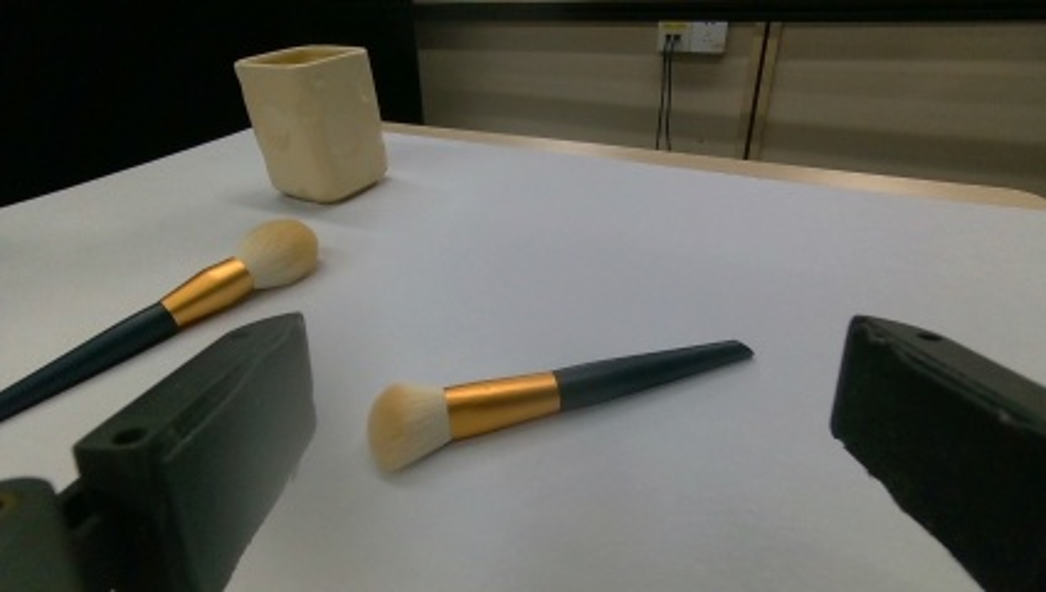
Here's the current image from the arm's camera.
> Should someone behind the camera, looking the same way, grab the cup with their right or left hand to avoid reaching across their body?
1: right 2: left
2
> To centre the cup in the photo, should the cup be slid right or left, as seen from the camera?
1: right 2: left
1
